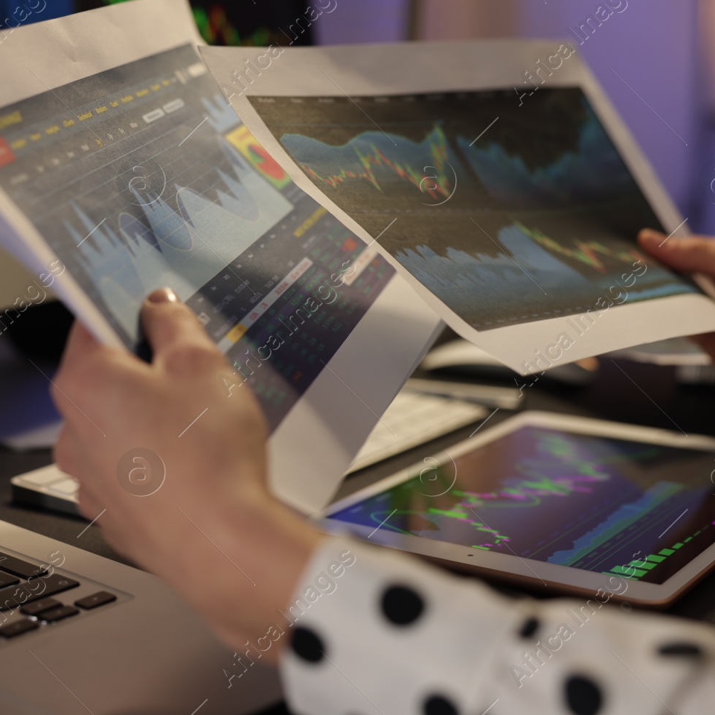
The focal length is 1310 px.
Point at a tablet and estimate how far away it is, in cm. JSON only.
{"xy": [582, 503], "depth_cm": 63.6}
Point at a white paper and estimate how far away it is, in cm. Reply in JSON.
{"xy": [189, 238], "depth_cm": 55.8}
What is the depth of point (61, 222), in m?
0.502
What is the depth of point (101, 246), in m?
0.513
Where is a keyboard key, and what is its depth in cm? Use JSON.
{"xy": [28, 594], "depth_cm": 53.7}
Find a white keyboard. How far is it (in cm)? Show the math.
Position in the image: (379, 444)
Opposite edges: (12, 493), (487, 412)
Apparent span = √((487 - 12)² + (493 - 412)²) = 482 px
Physical span ≈ 27.2 cm
Distance from the camera = focal length × physical span / apparent span = 1310 × 27.2 / 482 = 73.9 cm
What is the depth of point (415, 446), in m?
0.725
